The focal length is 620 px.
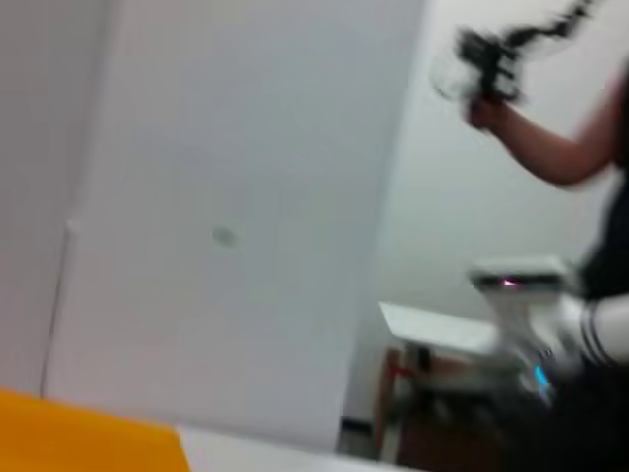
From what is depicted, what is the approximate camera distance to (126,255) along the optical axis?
0.809 metres

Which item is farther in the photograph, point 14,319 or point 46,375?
point 46,375

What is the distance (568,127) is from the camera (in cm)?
282.8

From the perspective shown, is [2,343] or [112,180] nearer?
[2,343]

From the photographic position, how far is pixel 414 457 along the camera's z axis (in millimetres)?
2372

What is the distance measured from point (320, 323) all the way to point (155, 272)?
0.227 meters

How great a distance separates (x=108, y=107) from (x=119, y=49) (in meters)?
0.073

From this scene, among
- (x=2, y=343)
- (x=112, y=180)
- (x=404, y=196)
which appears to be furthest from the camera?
(x=404, y=196)

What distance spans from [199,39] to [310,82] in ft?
0.485

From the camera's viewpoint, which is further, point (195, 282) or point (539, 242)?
point (539, 242)

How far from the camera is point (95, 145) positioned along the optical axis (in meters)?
0.789

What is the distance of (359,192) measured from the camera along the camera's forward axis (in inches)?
31.87

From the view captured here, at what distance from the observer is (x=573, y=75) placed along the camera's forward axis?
2805mm

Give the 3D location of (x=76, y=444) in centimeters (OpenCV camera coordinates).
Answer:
(-19.8, 17.4, 51.8)

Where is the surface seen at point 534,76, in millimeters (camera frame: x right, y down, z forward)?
(969, -706, 2790)

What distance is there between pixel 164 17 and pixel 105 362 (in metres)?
0.450

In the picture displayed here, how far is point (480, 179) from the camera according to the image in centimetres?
275.7

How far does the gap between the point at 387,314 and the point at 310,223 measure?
1.567 metres

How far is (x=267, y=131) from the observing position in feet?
2.606

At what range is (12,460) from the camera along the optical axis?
52.3 cm

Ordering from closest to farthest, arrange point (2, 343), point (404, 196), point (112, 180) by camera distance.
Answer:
point (2, 343) → point (112, 180) → point (404, 196)

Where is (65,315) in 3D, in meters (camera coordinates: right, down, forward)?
(-0.326, 0.104, 0.816)

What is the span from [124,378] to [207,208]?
0.834ft
